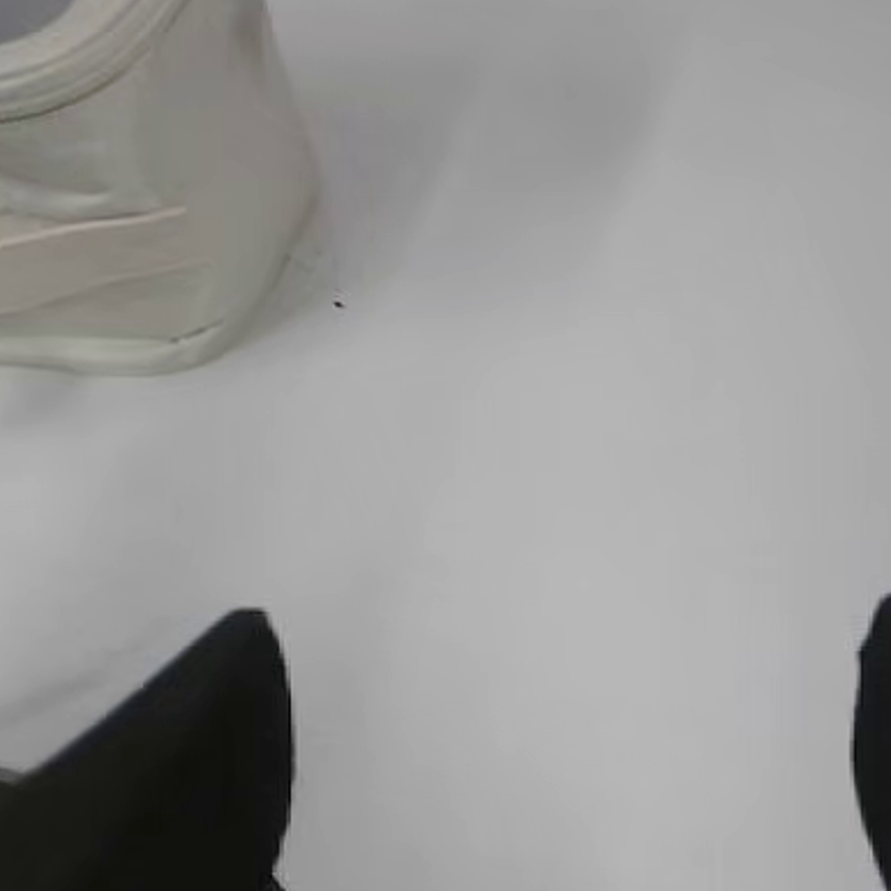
Robot self-check: advance 420 millimetres in gripper direction; still short of the bag seen at (81, 192)?
nope
How far vertically does the bag seen at (81, 192) sit from the gripper's forward line, in the gripper's own frame? A rough figure will do. Say it as you would aloud.
six millimetres up
can u tell if the bag seen at (81, 192) is left or right of gripper
left
